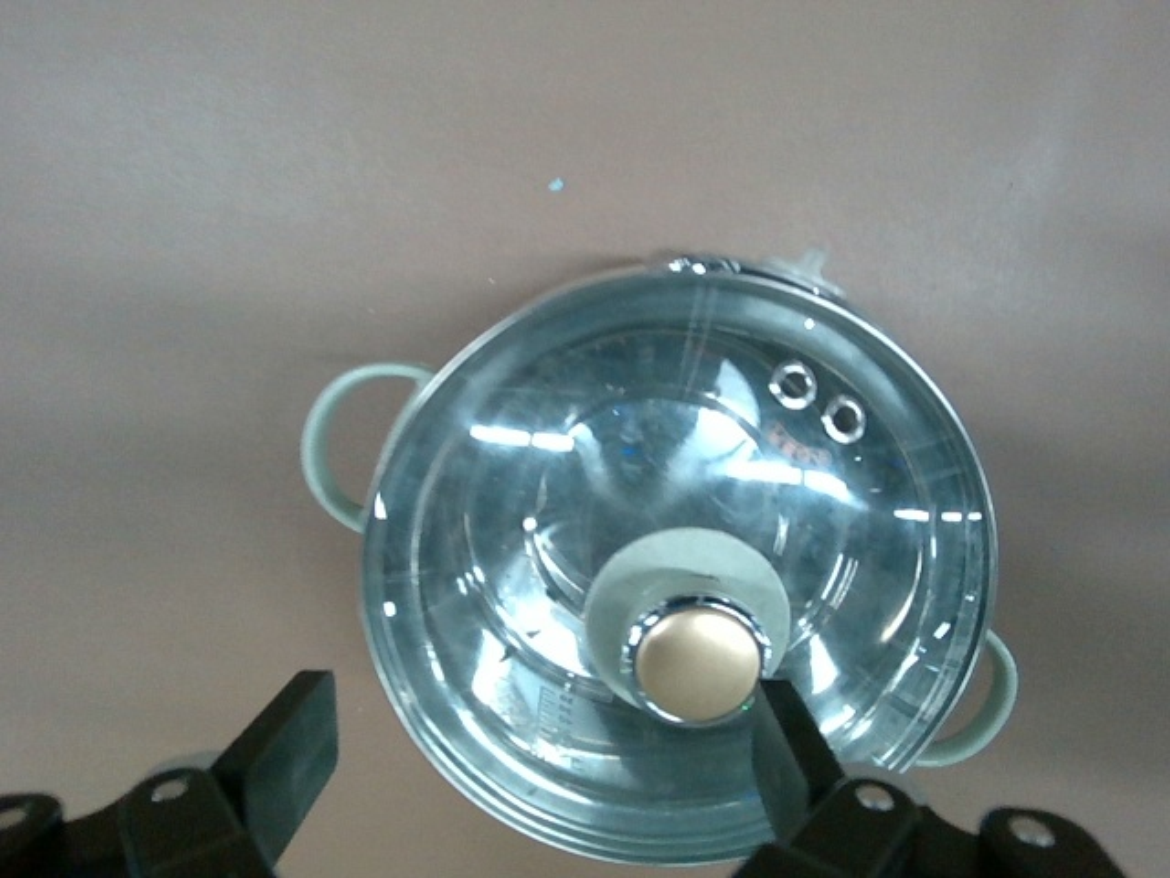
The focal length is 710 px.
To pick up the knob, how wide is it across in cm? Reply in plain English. Around 3.7 centimetres, I'd say.
